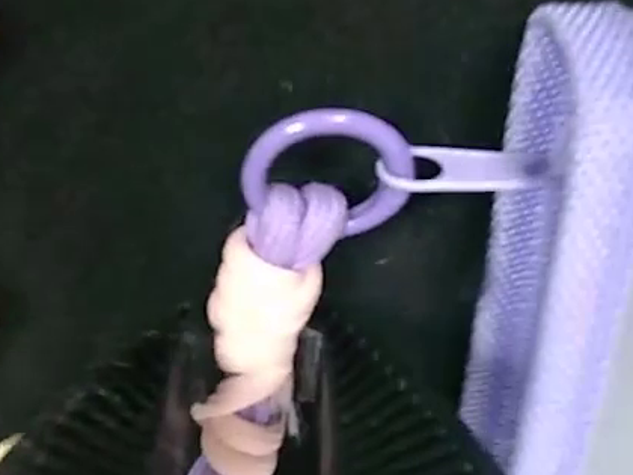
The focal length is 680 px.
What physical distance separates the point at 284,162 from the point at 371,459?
0.049 meters

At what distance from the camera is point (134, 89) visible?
4.03 inches

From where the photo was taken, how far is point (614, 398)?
13.5 centimetres

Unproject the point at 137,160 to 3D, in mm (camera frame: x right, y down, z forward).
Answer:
(-28, -12, 108)

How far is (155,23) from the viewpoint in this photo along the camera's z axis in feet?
0.322

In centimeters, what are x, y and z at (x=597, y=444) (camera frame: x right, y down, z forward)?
(5.6, 4.1, 14.0)

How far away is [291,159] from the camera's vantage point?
113 millimetres

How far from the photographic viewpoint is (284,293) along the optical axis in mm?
110

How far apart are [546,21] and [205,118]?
0.170 ft

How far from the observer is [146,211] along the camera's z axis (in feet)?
0.366

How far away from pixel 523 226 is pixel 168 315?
0.062 metres

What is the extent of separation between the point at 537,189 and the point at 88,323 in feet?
0.262

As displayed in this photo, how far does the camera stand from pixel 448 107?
10.6 cm

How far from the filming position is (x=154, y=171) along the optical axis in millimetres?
108
